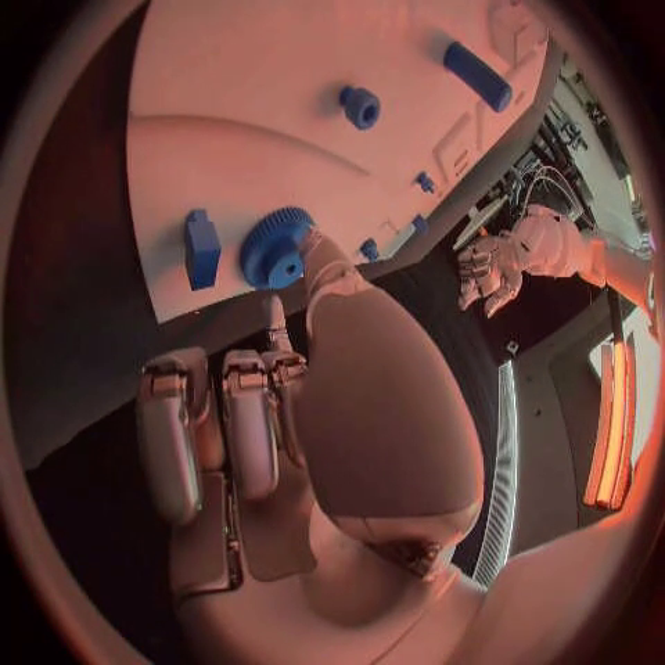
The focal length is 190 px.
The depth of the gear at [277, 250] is 116 millimeters.
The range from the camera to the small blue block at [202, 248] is 68 millimeters.
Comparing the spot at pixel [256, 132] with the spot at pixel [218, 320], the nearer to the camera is the spot at pixel [256, 132].
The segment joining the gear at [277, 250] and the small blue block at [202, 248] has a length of 55 millimeters.
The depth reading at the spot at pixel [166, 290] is 97 millimeters.
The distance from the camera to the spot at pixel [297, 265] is 135 millimeters.
